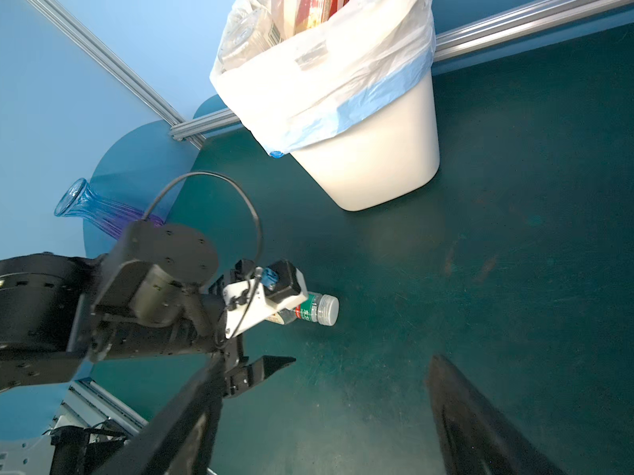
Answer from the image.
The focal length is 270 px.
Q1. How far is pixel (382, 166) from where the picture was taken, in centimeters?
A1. I'd say 36.6 cm.

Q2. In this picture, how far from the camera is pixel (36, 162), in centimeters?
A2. Estimated at 61.9 cm.

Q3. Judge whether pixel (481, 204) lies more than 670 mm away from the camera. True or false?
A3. False

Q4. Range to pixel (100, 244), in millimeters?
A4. I'd say 714 mm.

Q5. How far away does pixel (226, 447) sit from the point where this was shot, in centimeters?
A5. 43.0 cm, roughly.

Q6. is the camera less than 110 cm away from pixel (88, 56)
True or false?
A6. True

